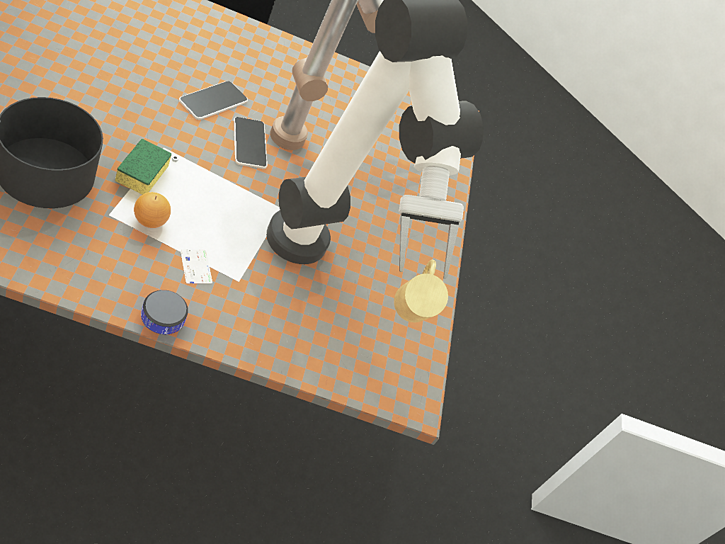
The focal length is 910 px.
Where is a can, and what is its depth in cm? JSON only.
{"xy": [164, 312], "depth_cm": 171.9}
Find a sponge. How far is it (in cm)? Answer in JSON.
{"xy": [143, 166], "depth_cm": 191.6}
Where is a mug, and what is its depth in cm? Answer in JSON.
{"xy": [421, 296], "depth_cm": 154.5}
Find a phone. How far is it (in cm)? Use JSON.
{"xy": [213, 100], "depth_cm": 216.5}
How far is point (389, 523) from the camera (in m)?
2.633
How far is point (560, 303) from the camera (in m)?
3.447
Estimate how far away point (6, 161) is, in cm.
174.2
